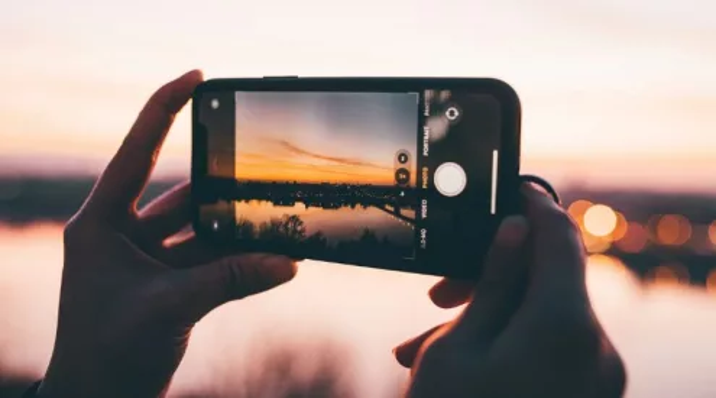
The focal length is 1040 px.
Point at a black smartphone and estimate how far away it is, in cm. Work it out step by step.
Position in the image: (358, 170)
Edges: (193, 161), (517, 175)
Apparent size = sqrt((517 - 193)**2 + (175 - 161)**2) = 324 px
Physical size ~ 14.8 cm
Depth = focal length * physical size / apparent size = 1040 * 14.8 / 324 = 47.5 cm
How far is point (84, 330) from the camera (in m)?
0.450
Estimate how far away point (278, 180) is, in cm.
48.7
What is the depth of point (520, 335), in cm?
32.9
